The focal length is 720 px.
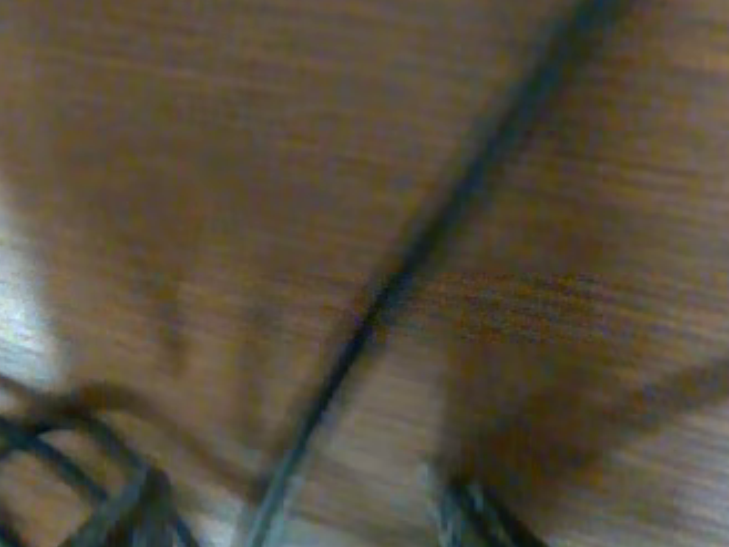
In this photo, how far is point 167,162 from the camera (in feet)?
0.34

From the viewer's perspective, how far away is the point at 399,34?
0.09 metres

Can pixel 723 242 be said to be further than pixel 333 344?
No

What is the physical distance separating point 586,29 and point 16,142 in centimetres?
9.0

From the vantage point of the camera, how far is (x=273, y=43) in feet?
0.30

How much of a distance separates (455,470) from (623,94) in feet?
0.18

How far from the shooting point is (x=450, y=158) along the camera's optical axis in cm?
8.8

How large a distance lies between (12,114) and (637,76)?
95 millimetres

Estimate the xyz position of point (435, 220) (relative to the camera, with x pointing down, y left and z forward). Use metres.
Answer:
(-0.007, -0.009, 0.092)

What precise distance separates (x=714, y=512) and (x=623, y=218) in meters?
0.04

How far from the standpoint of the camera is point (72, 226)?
116 millimetres

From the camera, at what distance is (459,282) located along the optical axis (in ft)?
0.30

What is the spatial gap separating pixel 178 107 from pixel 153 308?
0.109 feet

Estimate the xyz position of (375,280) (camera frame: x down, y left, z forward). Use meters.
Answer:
(0.001, -0.001, 0.097)

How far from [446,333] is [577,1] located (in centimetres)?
4.3

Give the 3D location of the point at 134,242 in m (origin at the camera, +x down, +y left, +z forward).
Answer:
(-0.005, 0.037, 0.112)

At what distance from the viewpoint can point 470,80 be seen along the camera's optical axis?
3.33 inches

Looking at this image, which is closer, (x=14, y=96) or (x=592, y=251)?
(x=592, y=251)

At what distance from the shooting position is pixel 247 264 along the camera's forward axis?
10.5 cm

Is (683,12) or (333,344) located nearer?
(683,12)

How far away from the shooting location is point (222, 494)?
121mm
